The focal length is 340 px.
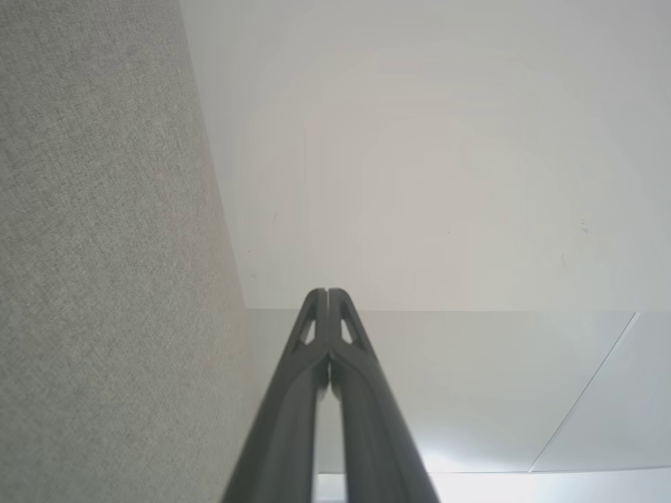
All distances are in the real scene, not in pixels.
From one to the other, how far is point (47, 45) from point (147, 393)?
20.8 cm

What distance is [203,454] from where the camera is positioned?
1.098 ft

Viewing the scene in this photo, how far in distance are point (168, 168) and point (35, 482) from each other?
0.199 meters

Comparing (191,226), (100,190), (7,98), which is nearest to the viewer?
(7,98)

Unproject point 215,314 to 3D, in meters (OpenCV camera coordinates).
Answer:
(-0.126, 0.066, 0.361)

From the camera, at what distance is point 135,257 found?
21.4cm

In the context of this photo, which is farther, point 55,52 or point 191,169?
point 191,169

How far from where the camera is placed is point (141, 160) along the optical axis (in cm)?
22.0

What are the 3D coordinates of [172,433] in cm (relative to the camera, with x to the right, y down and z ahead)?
(-12.7, 14.2, 26.8)

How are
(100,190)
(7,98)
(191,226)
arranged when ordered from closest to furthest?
(7,98)
(100,190)
(191,226)

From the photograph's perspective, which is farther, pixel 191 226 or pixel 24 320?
pixel 191 226

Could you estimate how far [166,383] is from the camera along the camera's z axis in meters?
0.256

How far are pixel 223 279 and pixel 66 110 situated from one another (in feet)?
0.831

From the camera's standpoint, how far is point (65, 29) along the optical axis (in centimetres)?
15.4

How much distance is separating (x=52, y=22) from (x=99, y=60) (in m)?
0.033

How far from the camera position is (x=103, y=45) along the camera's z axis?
18.1cm

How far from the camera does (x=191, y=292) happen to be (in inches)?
11.68

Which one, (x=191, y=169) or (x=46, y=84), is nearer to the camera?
(x=46, y=84)

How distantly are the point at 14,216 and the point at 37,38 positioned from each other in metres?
0.079

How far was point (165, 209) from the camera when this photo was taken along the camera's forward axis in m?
0.252

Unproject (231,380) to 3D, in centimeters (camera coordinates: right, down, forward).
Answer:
(-12.6, 15.6, 41.6)

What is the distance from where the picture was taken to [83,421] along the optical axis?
0.571 ft

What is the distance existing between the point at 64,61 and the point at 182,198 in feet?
0.444
